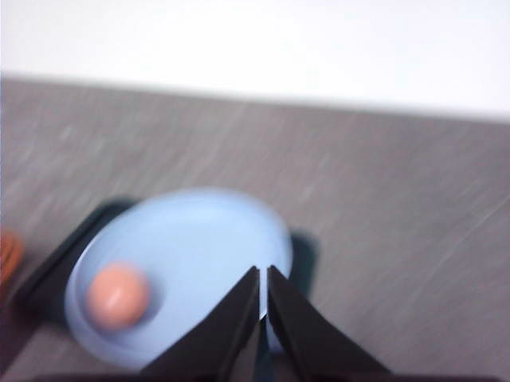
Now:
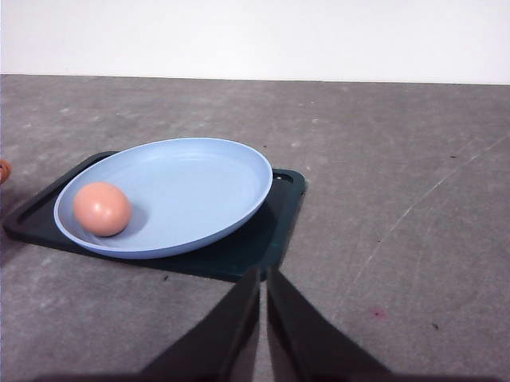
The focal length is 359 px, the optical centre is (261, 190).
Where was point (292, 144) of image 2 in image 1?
[304, 192]
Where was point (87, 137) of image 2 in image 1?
[92, 172]
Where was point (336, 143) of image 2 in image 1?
[348, 192]
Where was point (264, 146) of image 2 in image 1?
[276, 193]
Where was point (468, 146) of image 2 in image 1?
[479, 203]
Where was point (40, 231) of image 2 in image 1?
[53, 308]
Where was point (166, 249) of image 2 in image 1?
hidden
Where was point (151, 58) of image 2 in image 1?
[154, 69]
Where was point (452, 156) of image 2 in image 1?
[464, 215]
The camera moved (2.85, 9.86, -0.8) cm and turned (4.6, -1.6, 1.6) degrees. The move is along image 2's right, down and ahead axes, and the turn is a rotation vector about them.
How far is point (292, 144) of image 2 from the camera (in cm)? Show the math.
Same point in image 1: (304, 192)
Lens distortion: small
With the camera's turn undone = (304, 192) rotated by (-4.6, 1.6, -1.6) degrees = (315, 220)
Disparity in y = 220 - 144 = 76 px
Pixels from centre = 220 - 190 = 30 px
Depth = (focal length · move down - pixels from centre · move ahead) / disparity = (359 · 9.86 - 30 · (-0.8)) / 76 = (3539.74 - (-24)) / 76 = 3563.74 / 76 = 46.9 cm
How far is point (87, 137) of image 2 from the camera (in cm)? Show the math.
Same point in image 1: (92, 172)
Lens distortion: small
With the camera's turn undone = (92, 172) rotated by (-4.6, 1.6, -1.6) degrees = (104, 205)
Disparity in y = 205 - 137 = 68 px
Pixels from centre = 205 - 190 = 15 px
Depth = (focal length · move down - pixels from centre · move ahead) / disparity = (359 · 9.86 - 15 · (-0.8)) / 68 = (3539.74 - (-12)) / 68 = 3551.74 / 68 = 52.2 cm
